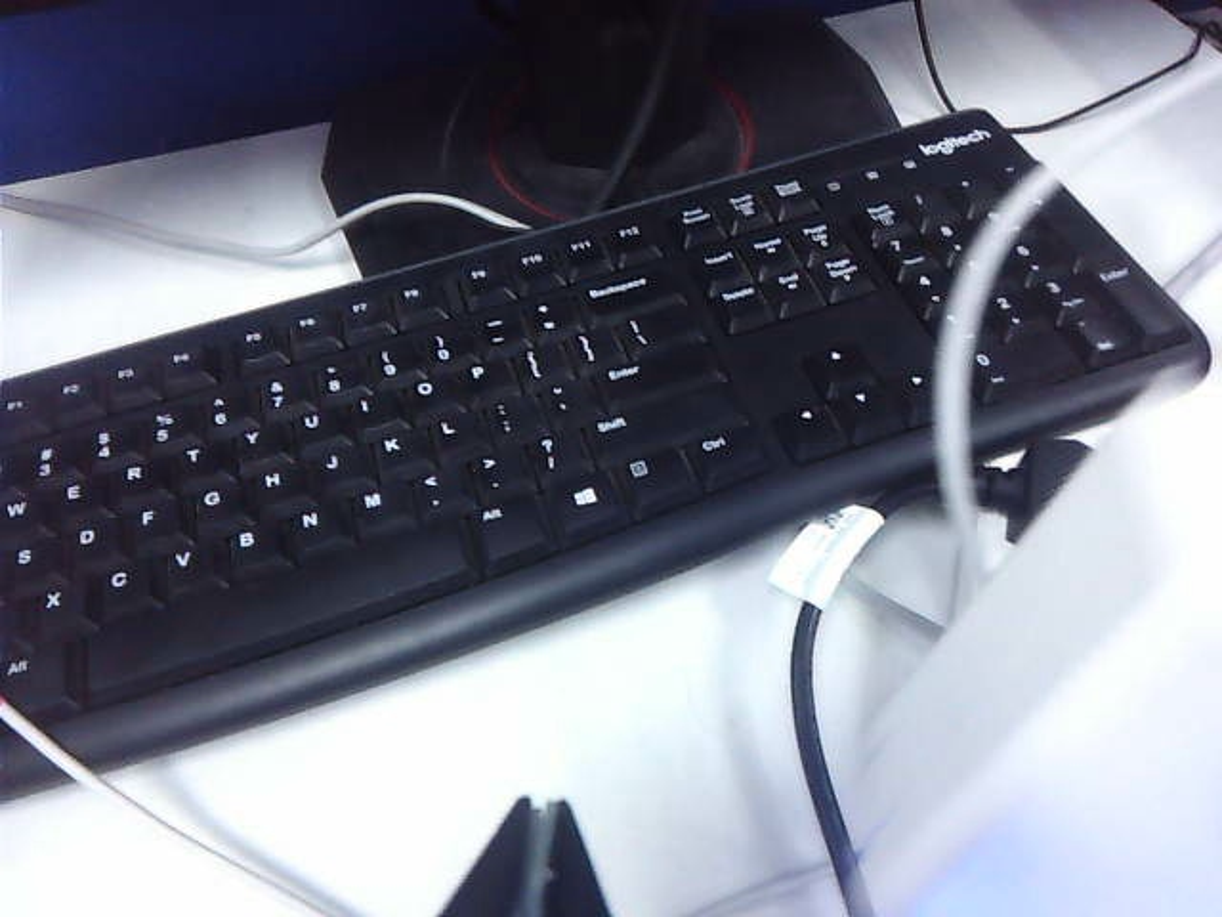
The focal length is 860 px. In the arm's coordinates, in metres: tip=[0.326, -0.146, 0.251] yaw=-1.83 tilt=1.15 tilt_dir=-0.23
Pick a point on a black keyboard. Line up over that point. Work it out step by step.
Black keyboard: pixel (535, 440)
Spot straight below the gripper: below the image
Offset right in the image: about -0.029 m
Offset up in the image: about 0.143 m
Image right, in the arm's axes = (cos(yaw), sin(yaw)) = (cos(-1.83), sin(-1.83)) = (-0.256, -0.967)
Image up, in the arm's axes = (-sin(yaw), cos(yaw)) = (0.967, -0.256)
Move = offset right * image right + offset up * image up = -0.029 * (-0.256, -0.967) + 0.143 * (0.967, -0.256) = (0.146, -0.009) m
Goal = tip + move = (0.326, -0.146) + (0.146, -0.009) = (0.472, -0.155) m
Distance to move = sqrt(0.146^2 + (-0.009)^2) = 0.146 m
Lined up already (within 0.02 m)? 0.146 >= 0.02, so no
